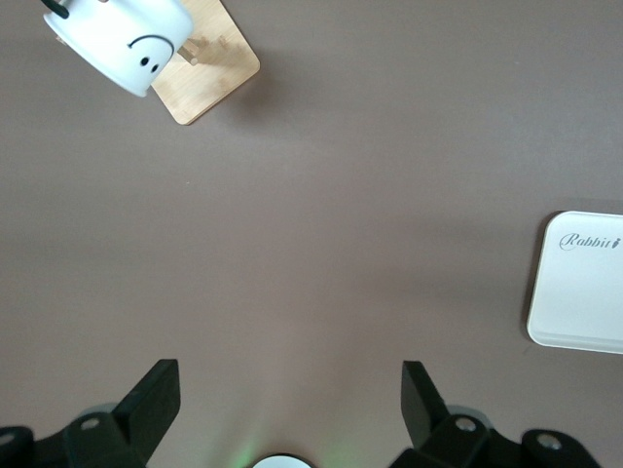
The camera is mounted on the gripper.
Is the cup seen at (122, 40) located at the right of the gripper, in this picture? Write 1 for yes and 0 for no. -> 0
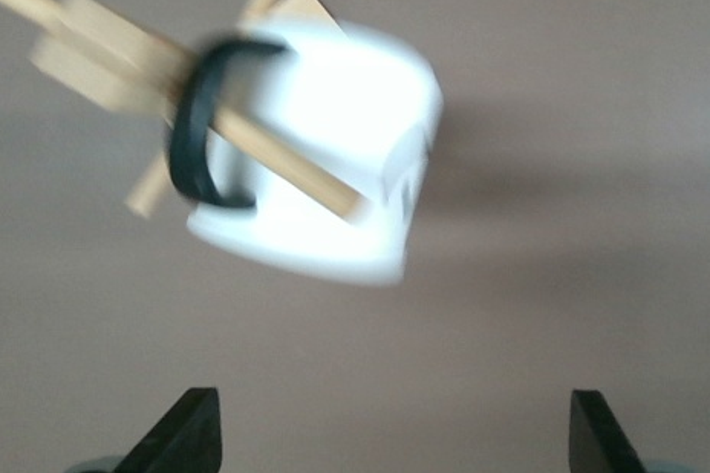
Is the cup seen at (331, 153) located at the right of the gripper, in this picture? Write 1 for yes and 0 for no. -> 0
